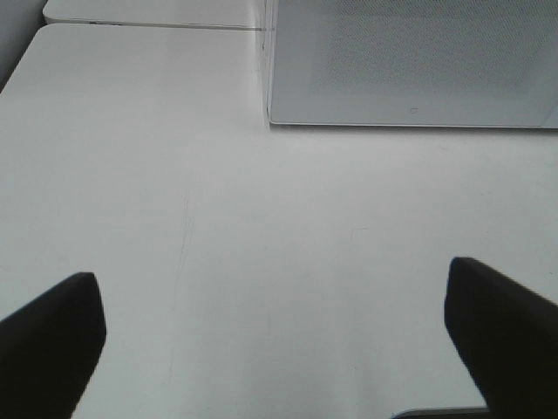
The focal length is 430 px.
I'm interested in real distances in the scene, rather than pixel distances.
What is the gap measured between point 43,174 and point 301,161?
0.280 meters

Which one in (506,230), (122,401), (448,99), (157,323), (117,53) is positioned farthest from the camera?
(117,53)

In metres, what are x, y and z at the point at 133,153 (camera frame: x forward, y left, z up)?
(0.492, 0.164, 0.043)

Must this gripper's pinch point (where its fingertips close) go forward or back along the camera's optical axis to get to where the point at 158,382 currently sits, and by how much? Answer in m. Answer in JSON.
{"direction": "forward", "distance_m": 0.207}

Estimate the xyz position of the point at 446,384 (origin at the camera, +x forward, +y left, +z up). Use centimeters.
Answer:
(33.6, -13.1, -15.0)

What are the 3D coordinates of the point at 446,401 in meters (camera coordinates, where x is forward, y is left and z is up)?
(0.328, -0.128, -0.159)

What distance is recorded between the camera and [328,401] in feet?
1.062

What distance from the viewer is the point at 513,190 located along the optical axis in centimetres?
47.2

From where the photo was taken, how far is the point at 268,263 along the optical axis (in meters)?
0.401

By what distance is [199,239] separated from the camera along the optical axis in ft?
1.364

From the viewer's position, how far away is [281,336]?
35.5 cm

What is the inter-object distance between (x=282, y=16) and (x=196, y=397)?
13.35 inches

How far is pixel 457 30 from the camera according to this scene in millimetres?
435

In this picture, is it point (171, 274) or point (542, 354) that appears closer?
point (542, 354)

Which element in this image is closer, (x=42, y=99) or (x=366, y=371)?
(x=366, y=371)

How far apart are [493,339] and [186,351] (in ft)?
0.945

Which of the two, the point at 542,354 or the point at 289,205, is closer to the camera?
the point at 542,354

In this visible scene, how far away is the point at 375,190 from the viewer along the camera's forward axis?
0.465 meters

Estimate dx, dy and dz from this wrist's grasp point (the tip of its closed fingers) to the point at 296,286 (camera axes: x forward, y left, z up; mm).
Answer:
(265, -17, -55)

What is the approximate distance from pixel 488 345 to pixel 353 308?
0.920ft

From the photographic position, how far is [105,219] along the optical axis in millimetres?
428

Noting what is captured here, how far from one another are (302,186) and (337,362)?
0.619 ft

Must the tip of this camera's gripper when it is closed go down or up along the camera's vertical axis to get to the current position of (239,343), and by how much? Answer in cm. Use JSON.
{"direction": "down", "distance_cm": 9.2}

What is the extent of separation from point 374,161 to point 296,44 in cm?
15.9

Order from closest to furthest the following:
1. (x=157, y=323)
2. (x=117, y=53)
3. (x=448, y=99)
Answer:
(x=157, y=323) < (x=448, y=99) < (x=117, y=53)

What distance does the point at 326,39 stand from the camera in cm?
43.6

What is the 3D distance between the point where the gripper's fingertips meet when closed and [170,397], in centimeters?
24.7
